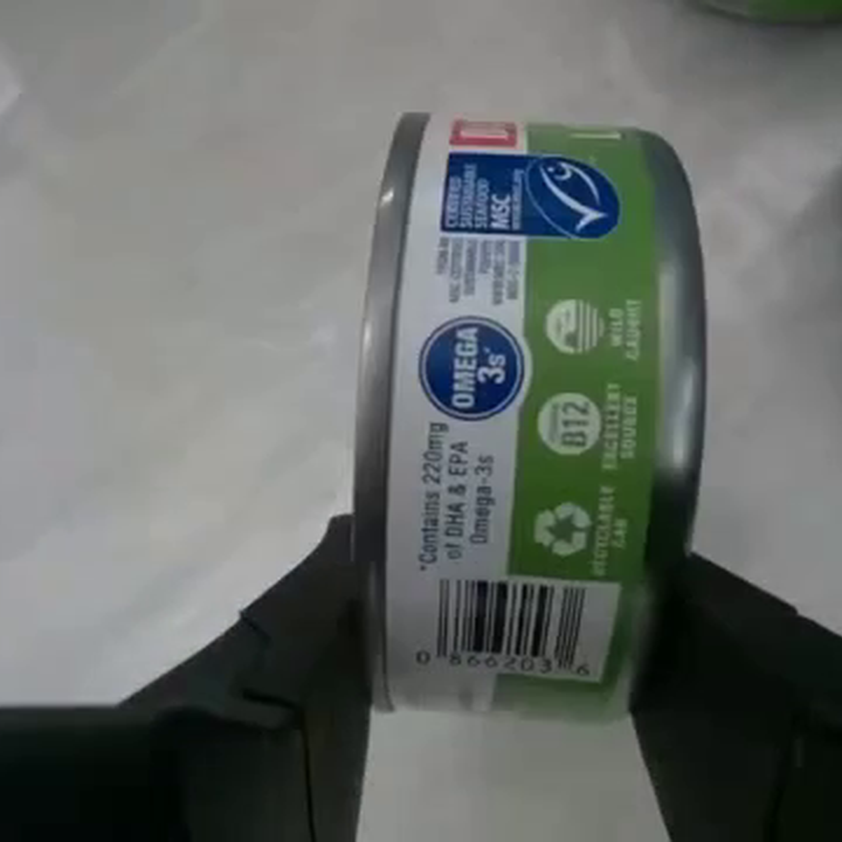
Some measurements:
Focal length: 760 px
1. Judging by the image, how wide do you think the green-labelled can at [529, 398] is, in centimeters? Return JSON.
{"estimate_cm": 3.3}
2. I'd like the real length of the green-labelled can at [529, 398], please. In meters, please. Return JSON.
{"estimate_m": 0.066}
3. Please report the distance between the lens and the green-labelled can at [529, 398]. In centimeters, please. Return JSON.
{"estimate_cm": 7.1}
